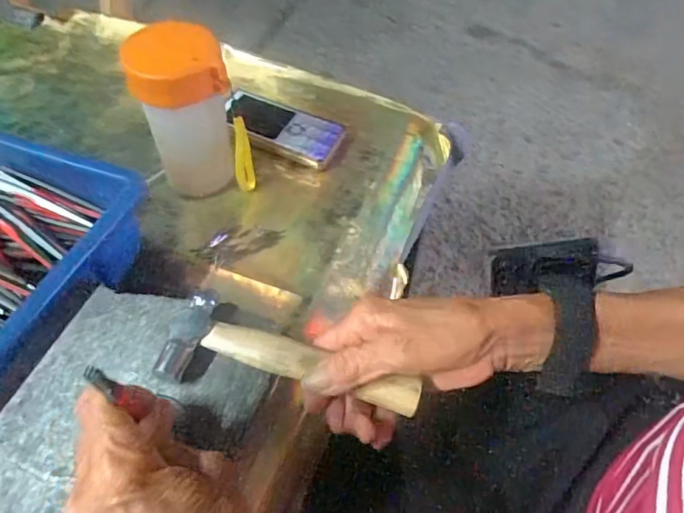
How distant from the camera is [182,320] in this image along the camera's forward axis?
12.97 inches

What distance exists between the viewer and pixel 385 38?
1574 mm

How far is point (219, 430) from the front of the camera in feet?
1.002

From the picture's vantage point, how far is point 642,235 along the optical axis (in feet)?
4.329

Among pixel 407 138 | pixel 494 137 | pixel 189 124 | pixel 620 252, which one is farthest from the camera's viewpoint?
pixel 494 137

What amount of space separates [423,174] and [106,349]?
0.334 meters

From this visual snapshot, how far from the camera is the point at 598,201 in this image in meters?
1.331

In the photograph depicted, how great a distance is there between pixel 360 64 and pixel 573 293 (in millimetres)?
836

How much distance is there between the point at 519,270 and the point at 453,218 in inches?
7.13

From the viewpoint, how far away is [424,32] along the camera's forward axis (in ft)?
5.297

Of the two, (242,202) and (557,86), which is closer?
(242,202)

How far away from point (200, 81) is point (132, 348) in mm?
190

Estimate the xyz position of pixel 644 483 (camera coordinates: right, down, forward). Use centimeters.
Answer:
(15.7, 11.8, 28.7)

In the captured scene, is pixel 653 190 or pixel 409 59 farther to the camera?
pixel 409 59

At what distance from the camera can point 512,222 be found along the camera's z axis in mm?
1270

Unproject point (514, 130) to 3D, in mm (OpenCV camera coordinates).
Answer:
(459, -335, 1472)

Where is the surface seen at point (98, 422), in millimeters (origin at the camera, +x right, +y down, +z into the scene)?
(-95, 65, 215)

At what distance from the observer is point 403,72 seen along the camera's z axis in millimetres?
1557

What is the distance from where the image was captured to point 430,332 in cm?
29.1

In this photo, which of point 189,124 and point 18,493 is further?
point 189,124

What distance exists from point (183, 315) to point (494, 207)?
104.6cm

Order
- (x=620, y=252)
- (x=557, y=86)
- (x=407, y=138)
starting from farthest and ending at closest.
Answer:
1. (x=557, y=86)
2. (x=620, y=252)
3. (x=407, y=138)

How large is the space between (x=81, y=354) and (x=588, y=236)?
1.223m
